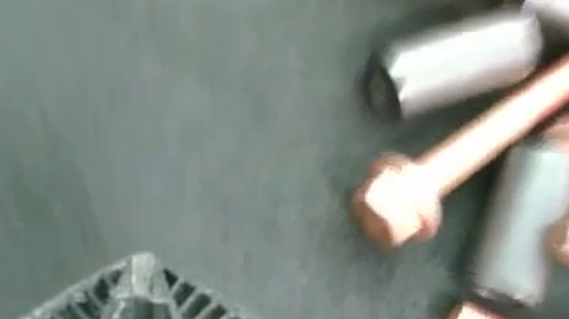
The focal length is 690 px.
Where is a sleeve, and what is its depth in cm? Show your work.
Position in the image: (461, 64)
Edges: (367, 88), (541, 36)
Span in pixels = √((541 - 367)² + (88 - 36)²) = 182 px
Real span ≈ 4.1 cm
Distance = focal length · real span / span in pixels = 690 · 4.1 / 182 = 15.5 cm
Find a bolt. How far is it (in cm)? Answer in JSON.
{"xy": [470, 152], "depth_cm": 15.4}
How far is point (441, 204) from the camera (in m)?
0.161
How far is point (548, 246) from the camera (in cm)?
15.0
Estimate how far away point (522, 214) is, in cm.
14.9
